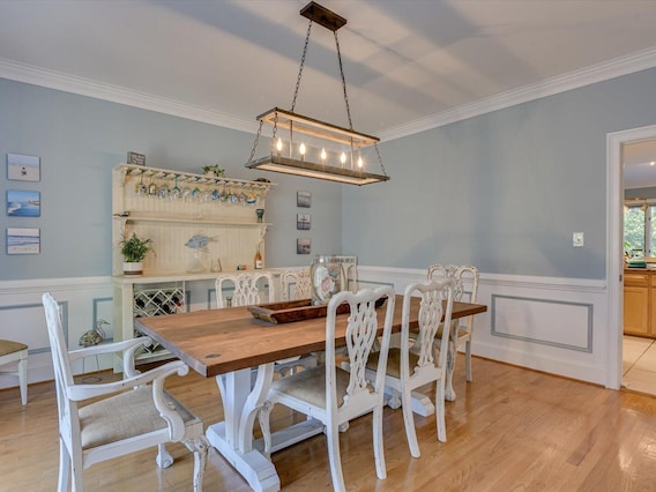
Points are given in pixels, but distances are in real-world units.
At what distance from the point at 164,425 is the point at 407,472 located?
1.23m

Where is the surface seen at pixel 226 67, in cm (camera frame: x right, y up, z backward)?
(-83, 146, -294)

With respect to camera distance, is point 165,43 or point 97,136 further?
point 97,136

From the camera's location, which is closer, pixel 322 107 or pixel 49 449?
pixel 49 449

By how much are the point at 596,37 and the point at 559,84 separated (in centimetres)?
67

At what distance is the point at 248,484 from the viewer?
69.2 inches

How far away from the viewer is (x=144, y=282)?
3.08 metres

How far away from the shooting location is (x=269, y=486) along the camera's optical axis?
5.57 ft

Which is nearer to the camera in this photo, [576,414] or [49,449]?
[49,449]

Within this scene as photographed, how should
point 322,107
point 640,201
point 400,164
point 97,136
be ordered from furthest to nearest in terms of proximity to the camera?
point 640,201 > point 400,164 > point 322,107 > point 97,136

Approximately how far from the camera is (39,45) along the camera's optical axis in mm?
2553

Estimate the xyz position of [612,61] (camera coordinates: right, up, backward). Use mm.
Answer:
(2254, 1461, -2976)

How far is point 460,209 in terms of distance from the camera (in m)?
4.00

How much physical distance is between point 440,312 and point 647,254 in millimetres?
7353

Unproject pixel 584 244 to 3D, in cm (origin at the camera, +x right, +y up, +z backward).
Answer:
(219, 1, -319)

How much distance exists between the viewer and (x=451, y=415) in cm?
252

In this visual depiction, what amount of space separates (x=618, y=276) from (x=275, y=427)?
2.93 meters

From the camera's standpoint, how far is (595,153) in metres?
3.14

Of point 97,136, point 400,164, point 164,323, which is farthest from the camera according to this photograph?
point 400,164

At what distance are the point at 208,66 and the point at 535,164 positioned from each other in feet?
9.93

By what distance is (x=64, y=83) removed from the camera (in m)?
3.02

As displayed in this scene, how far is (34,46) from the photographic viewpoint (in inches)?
101

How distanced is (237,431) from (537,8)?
3016mm
